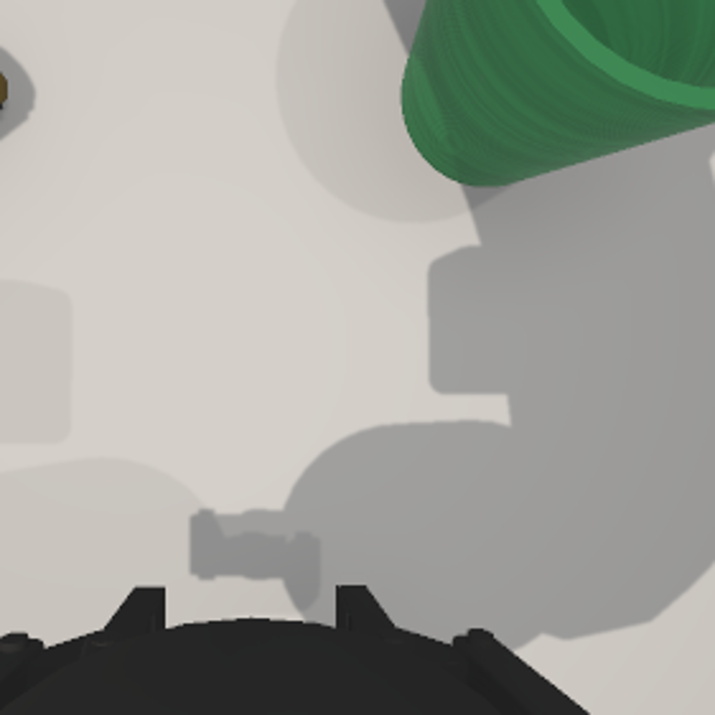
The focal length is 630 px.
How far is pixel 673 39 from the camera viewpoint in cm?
16.2

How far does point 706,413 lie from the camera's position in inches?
8.33

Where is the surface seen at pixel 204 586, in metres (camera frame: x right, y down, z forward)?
(-0.048, 0.071, 0.183)

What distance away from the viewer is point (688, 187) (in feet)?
0.685

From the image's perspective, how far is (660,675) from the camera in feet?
0.692

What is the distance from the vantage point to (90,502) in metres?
0.176

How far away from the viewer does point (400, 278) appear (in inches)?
7.58

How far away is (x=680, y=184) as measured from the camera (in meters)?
0.208

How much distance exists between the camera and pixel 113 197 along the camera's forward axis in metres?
0.176

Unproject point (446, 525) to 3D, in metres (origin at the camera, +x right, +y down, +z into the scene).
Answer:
(0.026, 0.053, 0.197)

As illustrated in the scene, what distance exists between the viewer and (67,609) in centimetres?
17.5
